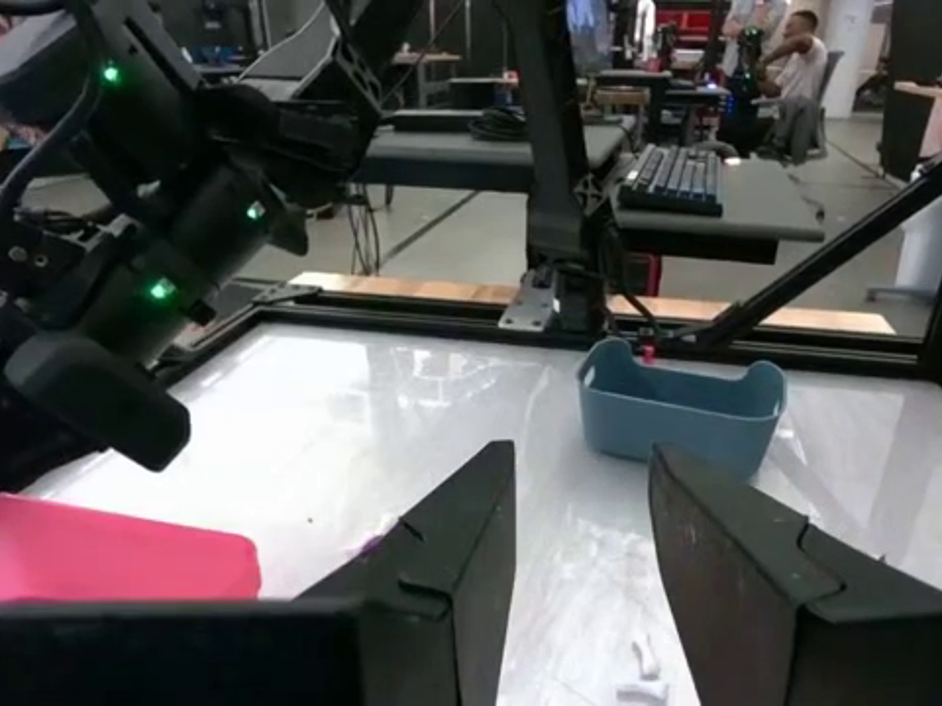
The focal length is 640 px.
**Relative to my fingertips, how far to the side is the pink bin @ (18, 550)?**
29.5 centimeters to the left

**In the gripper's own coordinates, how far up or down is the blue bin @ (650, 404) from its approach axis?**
13.2 centimeters down

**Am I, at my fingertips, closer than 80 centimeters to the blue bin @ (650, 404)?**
yes

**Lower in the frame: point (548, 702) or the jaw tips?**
point (548, 702)

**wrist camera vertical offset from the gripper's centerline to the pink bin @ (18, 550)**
16.5 centimeters down

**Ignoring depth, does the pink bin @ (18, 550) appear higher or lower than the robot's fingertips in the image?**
lower

